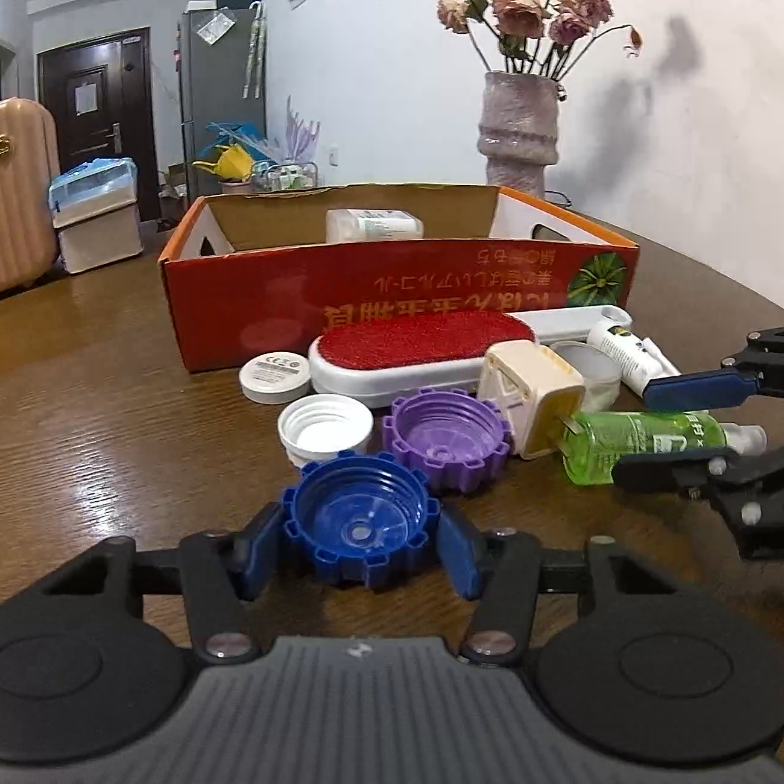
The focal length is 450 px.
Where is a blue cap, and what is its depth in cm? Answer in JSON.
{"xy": [362, 515], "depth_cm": 15.5}
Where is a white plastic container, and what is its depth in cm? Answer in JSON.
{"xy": [319, 426], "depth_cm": 19.5}
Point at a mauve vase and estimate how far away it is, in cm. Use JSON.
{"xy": [520, 107], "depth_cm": 54.1}
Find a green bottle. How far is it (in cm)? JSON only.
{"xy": [593, 445], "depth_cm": 16.6}
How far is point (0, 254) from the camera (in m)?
0.369
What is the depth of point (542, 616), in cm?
13.4
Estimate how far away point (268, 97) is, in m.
2.378
